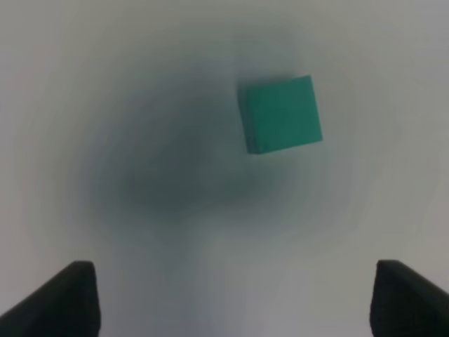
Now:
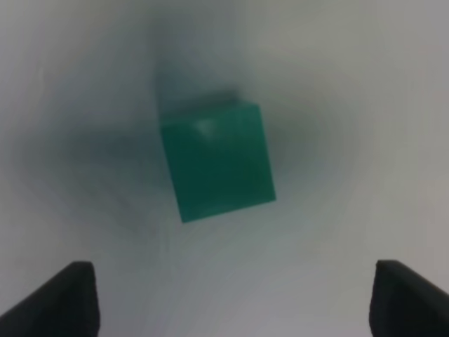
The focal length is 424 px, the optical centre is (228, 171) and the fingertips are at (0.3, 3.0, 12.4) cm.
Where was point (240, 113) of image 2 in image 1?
[299, 80]
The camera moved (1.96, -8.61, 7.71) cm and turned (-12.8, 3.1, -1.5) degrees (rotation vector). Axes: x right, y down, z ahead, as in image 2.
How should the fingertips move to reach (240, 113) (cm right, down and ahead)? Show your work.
In image 1: (299, 80)
Lens distortion: small
Without the rotation = (299, 80) rotated by (12.8, -3.1, 1.5) degrees = (284, -23)
Disparity in y = -23 − 113 = -136 px
Pixels from centre = -23 − 171 = -194 px
Depth = (focal length × move down − pixels from centre × move ahead) / disparity = (424 × (-8.61) − (-194) × 7.71) / (-136) = (-3650.64 − (-1495.74)) / (-136) = -2154.9 / (-136) = 15.8 cm
Right of the camera = (x − centre x) × depth / focal length = (240 − 228) × 15.8 / 424 = 0.4 cm
Down from the camera = (y − centre y) × depth / focal length = (113 − 171) × 15.8 / 424 = -2.2 cm
From the fingertips = (right, down, depth) − fingertips = (0.4, -2.2, 15.8) − (0.3, 3.0, 12.4) = (0.1, -5.2, 3.4) cm
Would the fingertips close on that exact spot? no
